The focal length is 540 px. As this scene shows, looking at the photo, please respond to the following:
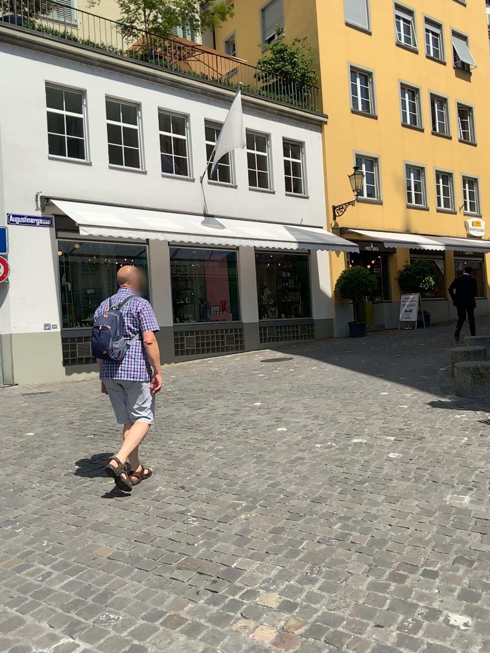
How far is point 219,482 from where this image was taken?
156 inches

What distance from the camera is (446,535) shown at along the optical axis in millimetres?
2977

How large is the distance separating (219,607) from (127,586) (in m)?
0.49

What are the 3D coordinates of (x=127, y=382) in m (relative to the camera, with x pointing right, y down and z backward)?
(-0.88, 0.43, -4.05)

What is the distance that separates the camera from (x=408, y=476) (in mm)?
3885

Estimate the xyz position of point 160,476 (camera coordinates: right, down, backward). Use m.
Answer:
(-0.66, 1.18, -4.20)

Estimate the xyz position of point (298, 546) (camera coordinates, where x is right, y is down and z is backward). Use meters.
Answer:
(0.28, 1.19, -2.93)

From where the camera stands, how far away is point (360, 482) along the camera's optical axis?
3805 millimetres

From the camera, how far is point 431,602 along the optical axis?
2359mm

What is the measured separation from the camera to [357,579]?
2.57 meters

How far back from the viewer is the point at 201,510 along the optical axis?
11.5 ft

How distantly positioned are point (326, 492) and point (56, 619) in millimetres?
1875

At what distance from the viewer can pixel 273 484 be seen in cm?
385

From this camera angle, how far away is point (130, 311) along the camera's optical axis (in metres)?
3.96

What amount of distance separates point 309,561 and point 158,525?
1.02 m
